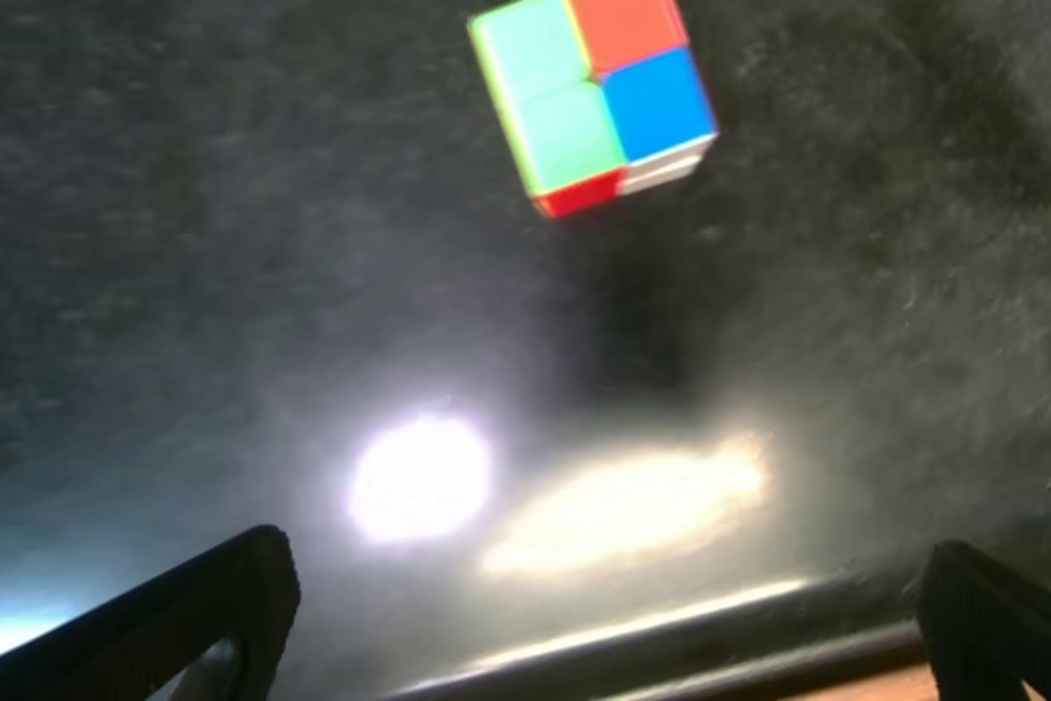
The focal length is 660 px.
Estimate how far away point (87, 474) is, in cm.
22.9
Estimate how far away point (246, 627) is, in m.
0.083
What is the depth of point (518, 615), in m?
0.230
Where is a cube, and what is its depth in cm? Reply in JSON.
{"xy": [582, 47], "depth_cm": 17.2}
